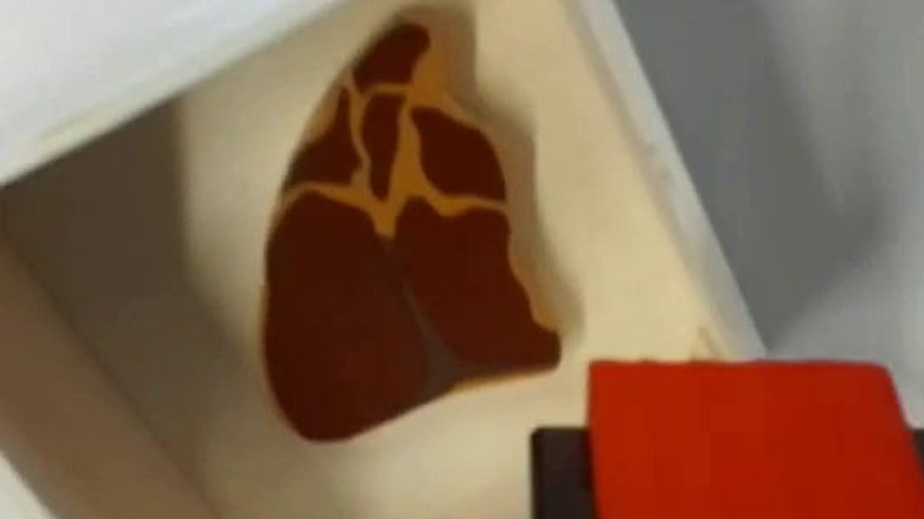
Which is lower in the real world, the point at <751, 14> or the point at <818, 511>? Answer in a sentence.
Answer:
The point at <751, 14> is lower.
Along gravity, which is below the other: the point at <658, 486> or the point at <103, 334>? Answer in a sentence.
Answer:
The point at <103, 334> is lower.
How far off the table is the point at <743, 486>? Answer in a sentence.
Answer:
It's 5.5 in up.
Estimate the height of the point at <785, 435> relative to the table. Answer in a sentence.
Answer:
Its height is 5.1 in.
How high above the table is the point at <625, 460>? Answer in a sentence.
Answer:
It's 5.2 in up.
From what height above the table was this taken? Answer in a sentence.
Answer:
It's 10.1 in up.
